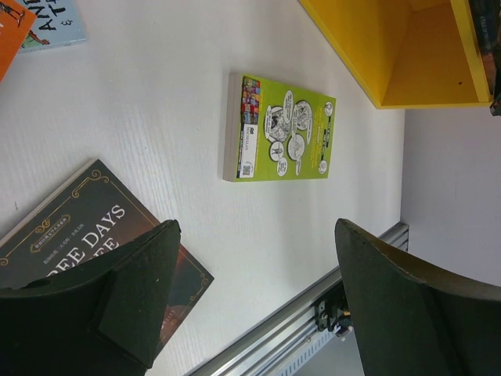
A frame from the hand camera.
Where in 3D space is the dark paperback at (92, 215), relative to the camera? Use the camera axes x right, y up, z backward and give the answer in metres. (-0.151, -0.025, -0.283)
